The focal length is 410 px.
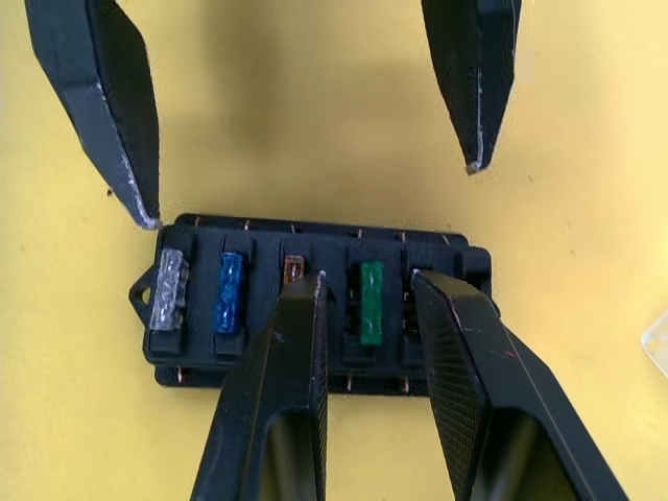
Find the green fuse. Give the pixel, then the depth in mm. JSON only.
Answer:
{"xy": [370, 304], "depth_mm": 105}

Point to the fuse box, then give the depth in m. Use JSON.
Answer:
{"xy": [341, 357], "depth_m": 0.106}

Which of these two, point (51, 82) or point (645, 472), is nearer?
point (51, 82)

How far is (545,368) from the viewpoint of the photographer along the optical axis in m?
0.065

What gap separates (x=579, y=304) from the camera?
0.456 feet

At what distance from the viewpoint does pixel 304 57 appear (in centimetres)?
14.3

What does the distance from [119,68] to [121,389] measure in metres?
0.086

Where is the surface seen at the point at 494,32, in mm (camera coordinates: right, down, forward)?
(32, -44, 82)

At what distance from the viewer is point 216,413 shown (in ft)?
0.198

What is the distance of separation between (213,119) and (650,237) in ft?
0.519

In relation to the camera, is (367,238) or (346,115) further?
(346,115)

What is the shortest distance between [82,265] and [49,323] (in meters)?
0.018

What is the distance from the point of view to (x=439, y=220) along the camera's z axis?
137mm

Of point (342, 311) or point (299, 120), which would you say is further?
point (299, 120)

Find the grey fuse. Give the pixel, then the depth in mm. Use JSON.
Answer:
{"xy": [167, 288], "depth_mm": 101}

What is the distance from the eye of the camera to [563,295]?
0.139 meters

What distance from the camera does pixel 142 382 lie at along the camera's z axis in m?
0.119

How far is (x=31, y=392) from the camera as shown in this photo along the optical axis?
115 millimetres

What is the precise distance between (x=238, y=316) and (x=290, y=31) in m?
0.102

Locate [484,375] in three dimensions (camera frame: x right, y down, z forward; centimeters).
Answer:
(2.2, 1.8, 6.2)
